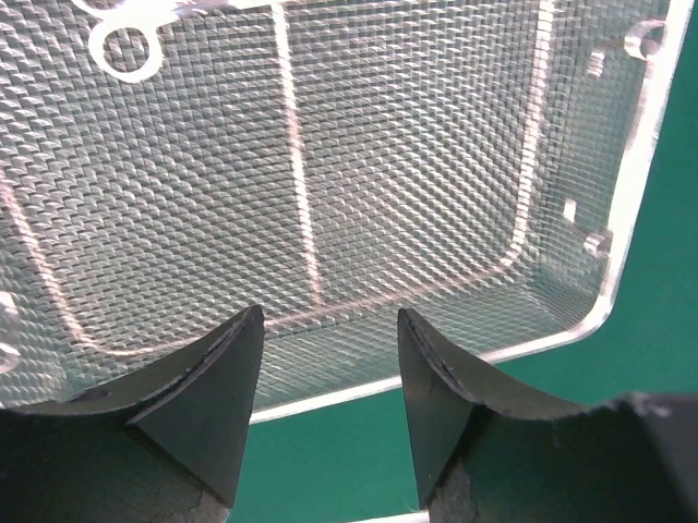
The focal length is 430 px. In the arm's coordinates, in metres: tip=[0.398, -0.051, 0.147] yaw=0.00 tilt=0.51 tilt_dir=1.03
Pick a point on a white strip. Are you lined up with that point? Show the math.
White strip: at (301, 191)
Going straight down, the gripper lands at: (282, 205)
Gap right in the picture ≈ 0.012 m
Gap up in the picture ≈ 0.009 m
Picture right, in the arm's axes = (cos(yaw), sin(yaw)) = (cos(0.00), sin(0.00)) = (1.000, 0.000)
Picture up, in the arm's axes = (-sin(yaw), cos(yaw)) = (0.000, 1.000)
Move = gap right × picture right + gap up × picture up = 0.012 × (1.000, 0.000) + 0.009 × (0.000, 1.000) = (0.012, 0.009) m
Goal = tip + move = (0.398, -0.051) + (0.012, 0.009) = (0.410, -0.042) m
Distance to move = √(0.012² + 0.009²) = 0.015 m
Lined up (within 0.02 m)? 0.015 < 0.02, so yes
